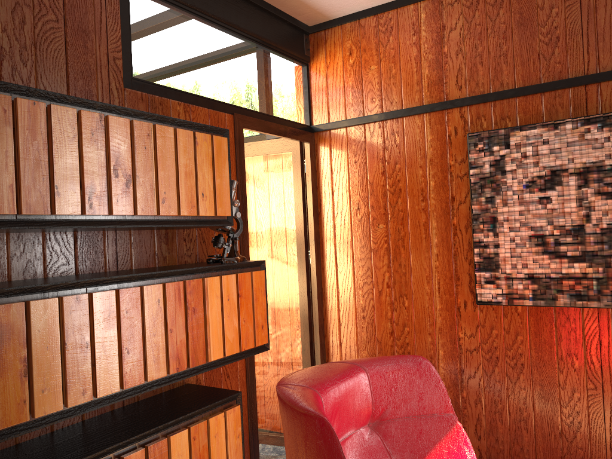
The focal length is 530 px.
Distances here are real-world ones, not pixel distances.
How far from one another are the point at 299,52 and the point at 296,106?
33cm

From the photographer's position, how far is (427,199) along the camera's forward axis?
2.87 m

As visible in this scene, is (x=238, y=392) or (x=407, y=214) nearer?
(x=238, y=392)

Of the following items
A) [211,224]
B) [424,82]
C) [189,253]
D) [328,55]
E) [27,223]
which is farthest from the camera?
[328,55]

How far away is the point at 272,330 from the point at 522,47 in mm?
2120

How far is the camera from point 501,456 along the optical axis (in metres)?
2.68

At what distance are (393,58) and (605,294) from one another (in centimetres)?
162

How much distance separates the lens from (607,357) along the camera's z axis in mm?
2417

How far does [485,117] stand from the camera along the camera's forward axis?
269 cm

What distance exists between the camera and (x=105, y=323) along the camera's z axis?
1.59m

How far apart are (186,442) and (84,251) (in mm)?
762

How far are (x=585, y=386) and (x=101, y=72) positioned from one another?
98.6 inches

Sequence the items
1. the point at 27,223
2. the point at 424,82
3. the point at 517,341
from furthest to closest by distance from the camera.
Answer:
the point at 424,82
the point at 517,341
the point at 27,223

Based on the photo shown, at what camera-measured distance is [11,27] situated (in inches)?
67.7

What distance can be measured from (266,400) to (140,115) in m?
2.17

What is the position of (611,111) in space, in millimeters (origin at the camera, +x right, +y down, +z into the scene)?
(1377, -533, 2393)

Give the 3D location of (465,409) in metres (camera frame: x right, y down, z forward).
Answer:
(0.83, 0.94, 2.77)

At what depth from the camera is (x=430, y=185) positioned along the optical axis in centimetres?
286

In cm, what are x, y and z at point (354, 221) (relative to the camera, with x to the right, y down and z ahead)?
(28, -5, 311)

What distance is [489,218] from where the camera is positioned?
264cm

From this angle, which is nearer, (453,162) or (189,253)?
(189,253)

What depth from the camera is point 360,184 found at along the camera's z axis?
3.09 metres

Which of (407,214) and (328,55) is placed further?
(328,55)
